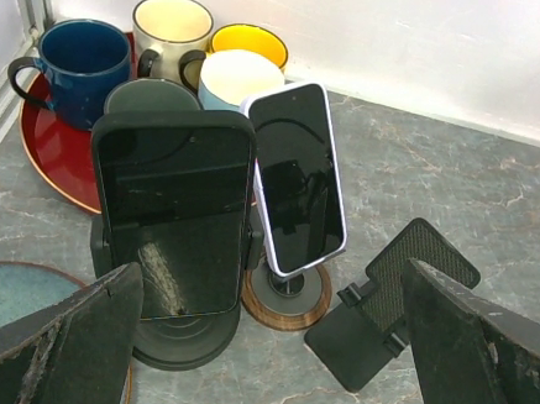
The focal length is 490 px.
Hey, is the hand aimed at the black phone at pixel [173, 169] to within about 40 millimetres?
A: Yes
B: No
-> B
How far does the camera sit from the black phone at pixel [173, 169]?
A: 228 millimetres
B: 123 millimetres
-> A
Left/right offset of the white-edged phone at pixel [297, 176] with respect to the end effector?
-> Right: 18 millimetres
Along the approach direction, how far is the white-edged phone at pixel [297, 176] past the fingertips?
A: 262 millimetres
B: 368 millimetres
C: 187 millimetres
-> C
